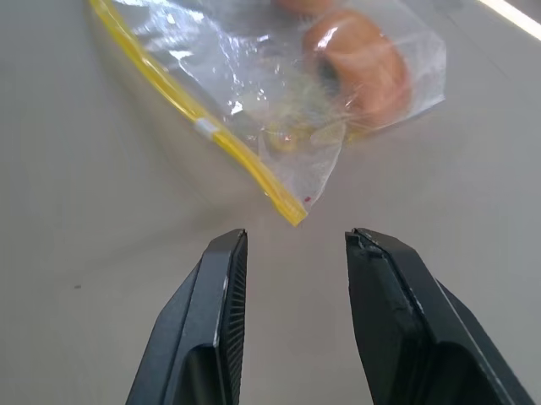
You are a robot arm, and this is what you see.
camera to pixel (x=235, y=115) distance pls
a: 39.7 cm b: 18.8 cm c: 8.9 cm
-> b
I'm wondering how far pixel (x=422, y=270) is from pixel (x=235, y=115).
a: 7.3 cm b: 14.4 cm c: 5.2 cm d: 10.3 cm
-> b
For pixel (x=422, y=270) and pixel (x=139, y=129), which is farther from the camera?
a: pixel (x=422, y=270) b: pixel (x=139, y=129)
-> b
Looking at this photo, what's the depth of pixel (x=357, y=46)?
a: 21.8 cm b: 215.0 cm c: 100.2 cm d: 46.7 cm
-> a
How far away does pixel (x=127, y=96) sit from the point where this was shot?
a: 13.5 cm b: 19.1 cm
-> b
